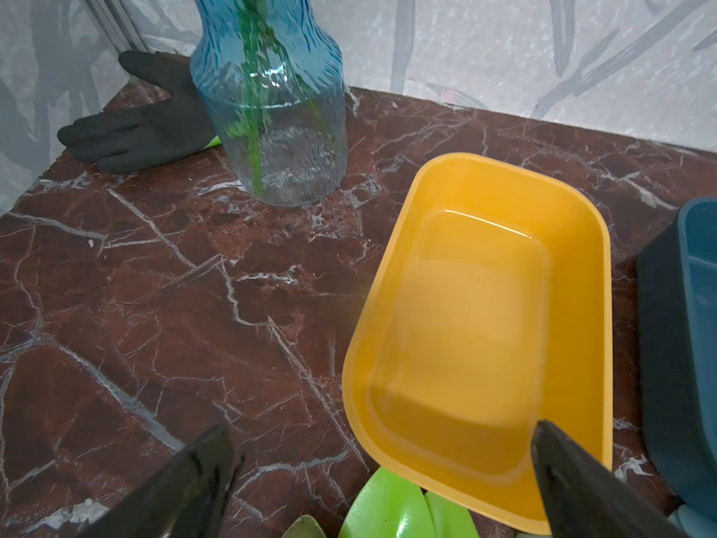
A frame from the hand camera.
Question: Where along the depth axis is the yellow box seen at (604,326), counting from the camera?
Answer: 19.7 cm

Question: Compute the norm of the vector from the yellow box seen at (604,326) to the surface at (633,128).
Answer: 37.0 cm

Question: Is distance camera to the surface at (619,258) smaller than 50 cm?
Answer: yes

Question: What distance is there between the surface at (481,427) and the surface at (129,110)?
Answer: 47.6 cm

